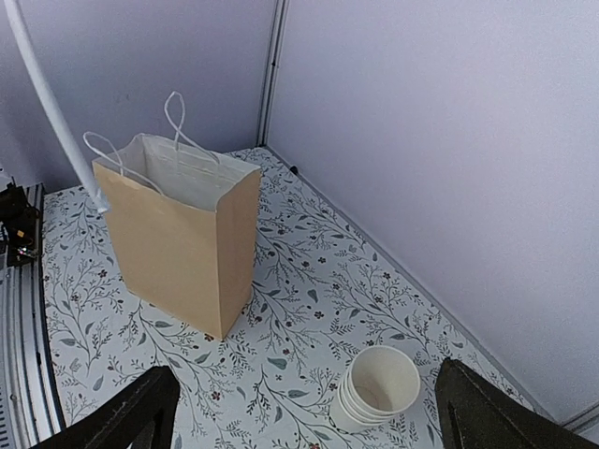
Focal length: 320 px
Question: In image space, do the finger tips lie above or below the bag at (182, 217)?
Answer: below

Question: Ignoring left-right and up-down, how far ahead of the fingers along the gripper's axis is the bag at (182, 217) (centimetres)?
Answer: approx. 24.8 cm

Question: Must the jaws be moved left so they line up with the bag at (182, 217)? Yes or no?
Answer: yes

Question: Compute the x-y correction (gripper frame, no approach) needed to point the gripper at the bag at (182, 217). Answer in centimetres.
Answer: 13.3 cm left, 5.2 cm down

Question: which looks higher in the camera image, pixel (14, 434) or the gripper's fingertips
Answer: the gripper's fingertips

